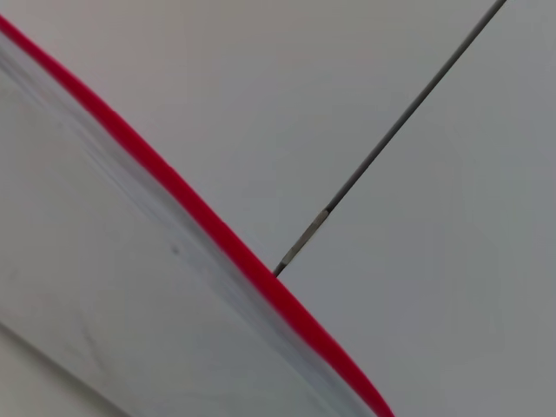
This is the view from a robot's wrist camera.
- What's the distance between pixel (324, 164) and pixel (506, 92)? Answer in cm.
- Around 9.8 centimeters.
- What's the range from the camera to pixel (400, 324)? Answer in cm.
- Around 28.4 centimeters.
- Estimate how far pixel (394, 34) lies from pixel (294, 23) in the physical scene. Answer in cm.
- Around 5.7 centimeters.
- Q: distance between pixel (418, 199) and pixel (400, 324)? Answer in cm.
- Around 6.8 centimeters.
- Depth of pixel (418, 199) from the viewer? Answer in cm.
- Around 27.7 centimeters.
